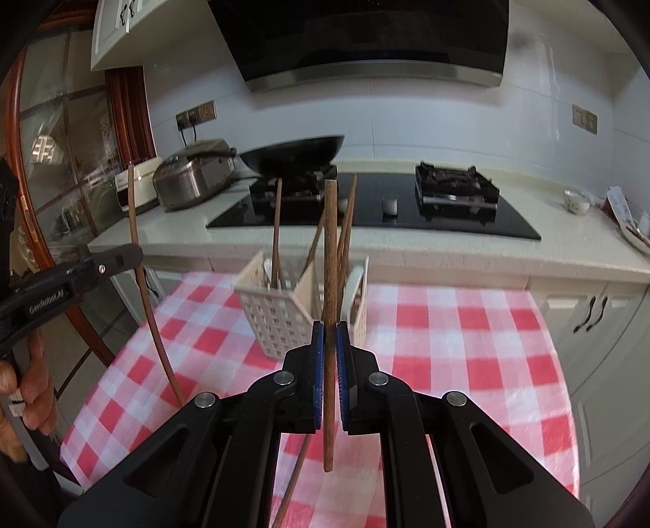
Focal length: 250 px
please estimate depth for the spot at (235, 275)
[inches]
Estimated at 22.4 in.
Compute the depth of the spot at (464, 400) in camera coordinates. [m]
Its depth is about 0.063 m.
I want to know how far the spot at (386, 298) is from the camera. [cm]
Looks like 44.8 cm.
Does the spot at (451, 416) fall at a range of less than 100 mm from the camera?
yes
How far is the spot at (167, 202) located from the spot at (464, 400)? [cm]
Somewhere around 96.6 cm.
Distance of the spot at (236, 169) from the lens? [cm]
100.9 cm from the camera.
